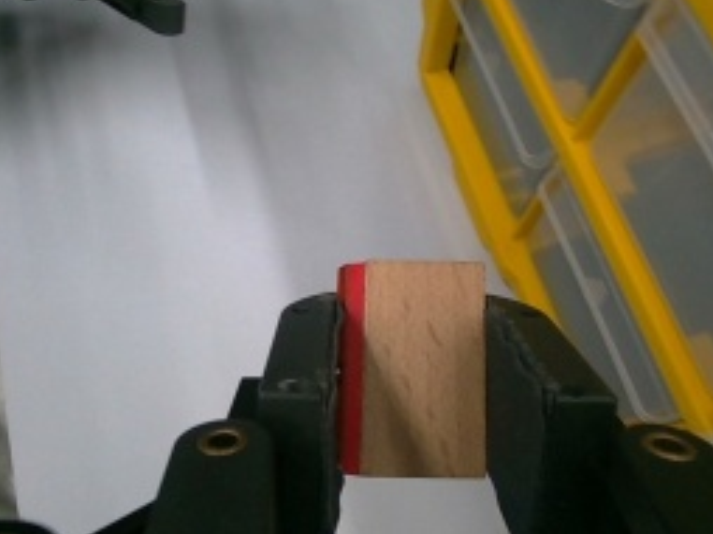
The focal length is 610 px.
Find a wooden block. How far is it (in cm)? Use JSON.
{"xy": [411, 341], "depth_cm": 8.3}
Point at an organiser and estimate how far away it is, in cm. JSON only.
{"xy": [590, 290], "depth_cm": 25.9}
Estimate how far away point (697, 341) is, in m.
0.219
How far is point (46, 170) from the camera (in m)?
0.382
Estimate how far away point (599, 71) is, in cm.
22.8
